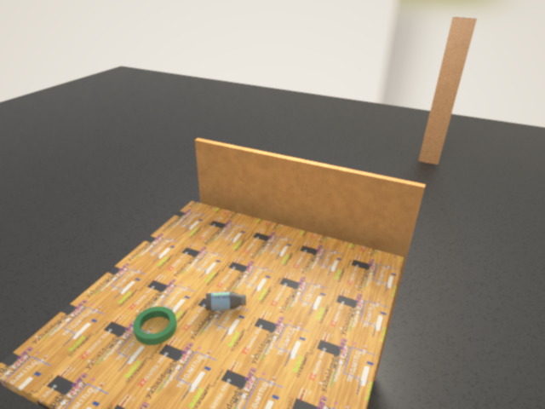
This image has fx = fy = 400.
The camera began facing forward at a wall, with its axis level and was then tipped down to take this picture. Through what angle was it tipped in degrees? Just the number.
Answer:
32
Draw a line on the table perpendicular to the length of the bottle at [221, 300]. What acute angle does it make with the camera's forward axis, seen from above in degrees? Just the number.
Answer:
5
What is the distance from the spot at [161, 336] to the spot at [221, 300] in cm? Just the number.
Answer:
17.8
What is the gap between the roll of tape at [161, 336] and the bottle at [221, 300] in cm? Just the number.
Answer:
8.0
